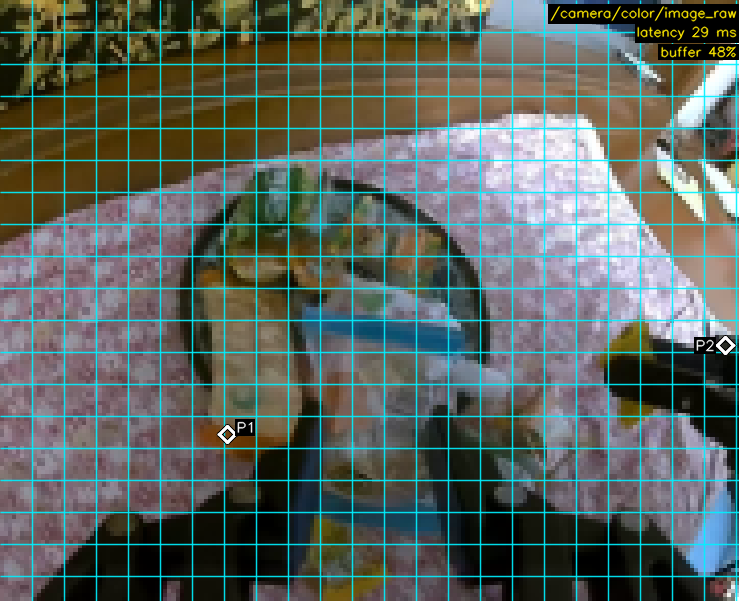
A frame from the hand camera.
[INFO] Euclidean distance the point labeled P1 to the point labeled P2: 9.4 inches
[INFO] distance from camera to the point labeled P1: 5.8 inches
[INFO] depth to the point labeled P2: 6.0 inches
